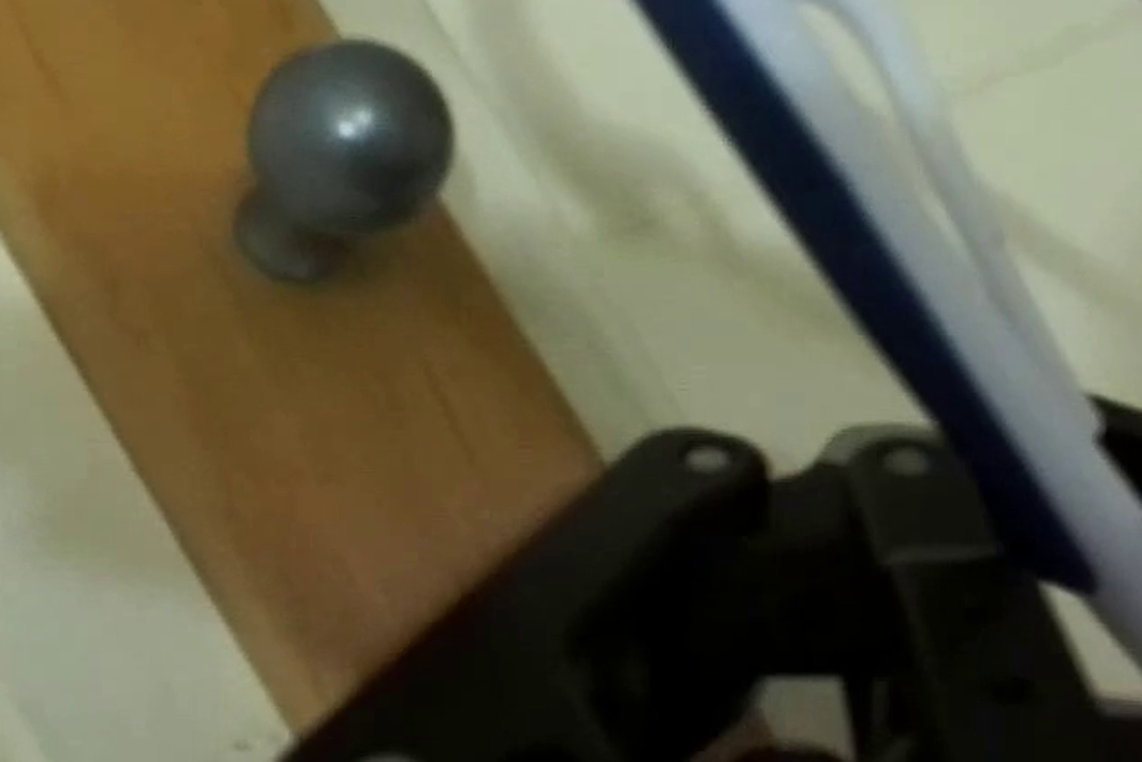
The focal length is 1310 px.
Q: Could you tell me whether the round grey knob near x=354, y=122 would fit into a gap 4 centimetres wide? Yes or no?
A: Yes
